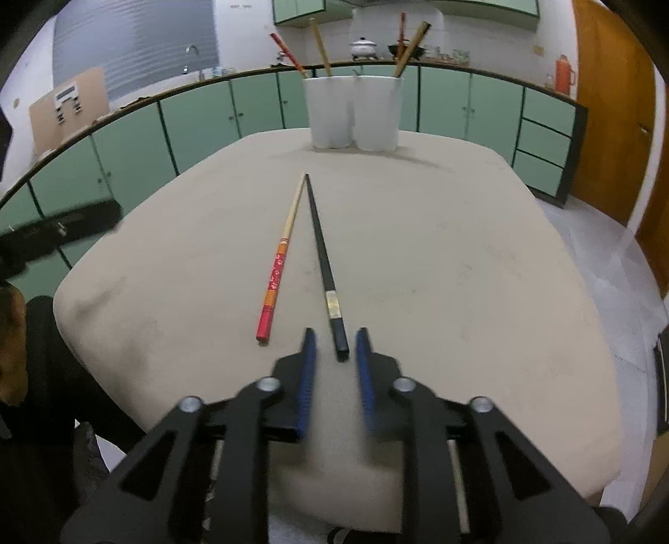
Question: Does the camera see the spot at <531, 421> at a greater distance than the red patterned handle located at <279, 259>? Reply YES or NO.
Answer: NO.

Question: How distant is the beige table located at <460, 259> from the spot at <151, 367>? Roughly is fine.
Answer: 0.22 m.

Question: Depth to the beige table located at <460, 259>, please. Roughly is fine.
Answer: 0.18 m.

